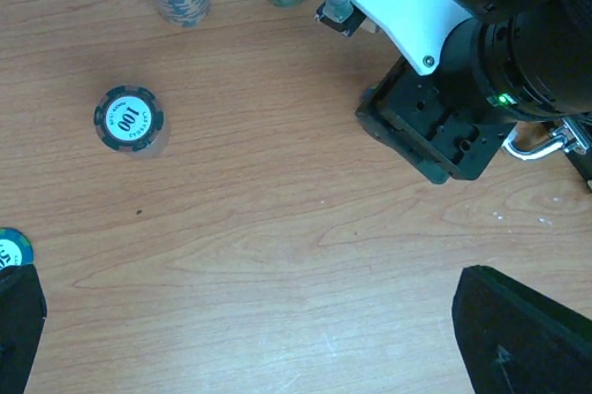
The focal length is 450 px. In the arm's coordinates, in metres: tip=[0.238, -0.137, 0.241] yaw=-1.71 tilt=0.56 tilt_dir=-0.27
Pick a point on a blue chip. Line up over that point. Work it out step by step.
Blue chip: at (2, 249)
Going straight down, the gripper lands at: (222, 218)
Gap right in the picture: about -0.151 m
Gap up in the picture: about -0.020 m
Picture right, in the arm's axes = (cos(yaw), sin(yaw)) = (cos(-1.71), sin(-1.71)) = (-0.139, -0.990)
Picture up, in the arm's axes = (-sin(yaw), cos(yaw)) = (0.990, -0.139)
Move = gap right * picture right + gap up * picture up = -0.151 * (-0.139, -0.990) + (-0.020) * (0.990, -0.139) = (0.001, 0.152) m
Target = tip + move = (0.238, -0.137) + (0.001, 0.152) = (0.239, 0.015) m
Length of the move = sqrt(0.001^2 + 0.152^2) = 0.152 m
Already lined up (within 0.02 m)? 0.152 >= 0.02, so no
